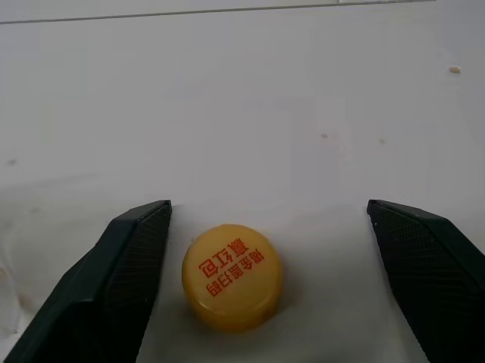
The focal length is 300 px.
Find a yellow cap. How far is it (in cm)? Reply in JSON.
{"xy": [231, 268], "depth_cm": 8.8}
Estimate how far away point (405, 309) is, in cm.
7.9
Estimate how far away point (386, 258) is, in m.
0.088
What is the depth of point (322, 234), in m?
0.108
